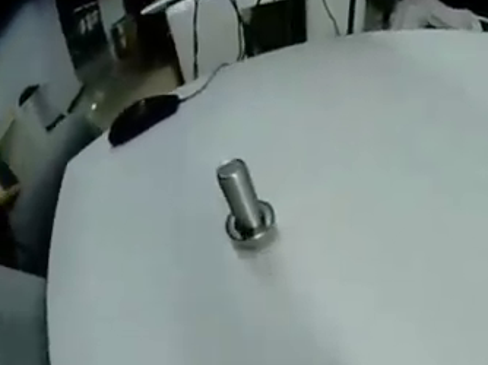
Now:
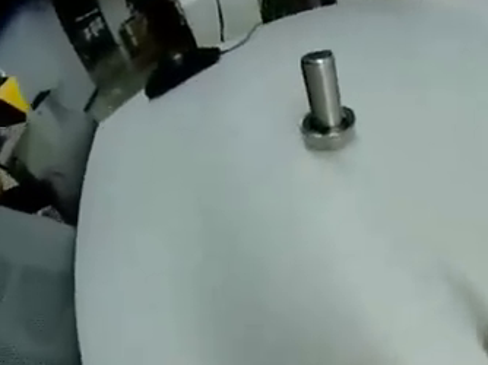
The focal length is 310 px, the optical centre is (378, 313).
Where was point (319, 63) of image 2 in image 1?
[233, 177]
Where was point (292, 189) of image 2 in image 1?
[219, 289]
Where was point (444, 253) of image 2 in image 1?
[338, 364]
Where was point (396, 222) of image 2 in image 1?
[300, 332]
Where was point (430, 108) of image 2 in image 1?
[354, 196]
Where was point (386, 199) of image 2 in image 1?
[294, 307]
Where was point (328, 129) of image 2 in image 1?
[250, 230]
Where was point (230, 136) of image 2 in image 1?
[173, 216]
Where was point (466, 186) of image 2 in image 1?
[370, 293]
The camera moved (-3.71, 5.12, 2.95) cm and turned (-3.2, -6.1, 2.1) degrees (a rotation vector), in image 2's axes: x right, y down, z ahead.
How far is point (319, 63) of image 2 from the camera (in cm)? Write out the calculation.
In image 1: (233, 177)
Lens distortion: too large to triangulate
Depth by eye ≈ 12.3 cm
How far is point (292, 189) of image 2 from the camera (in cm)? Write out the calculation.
In image 1: (219, 289)
Lens distortion: too large to triangulate
Depth by eye ≈ 17.1 cm
